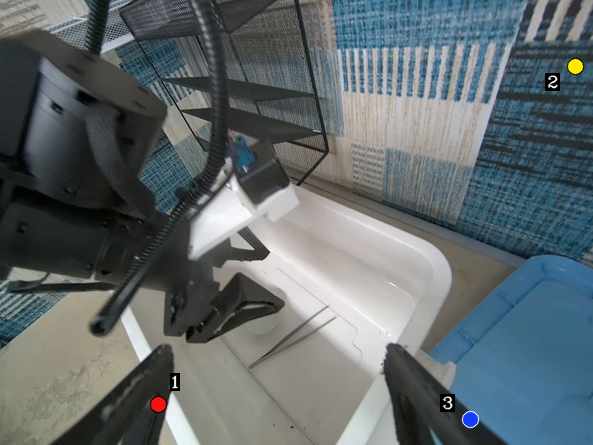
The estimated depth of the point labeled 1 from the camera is three inches.
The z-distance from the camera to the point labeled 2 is ten inches.
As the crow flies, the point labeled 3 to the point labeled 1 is four inches.
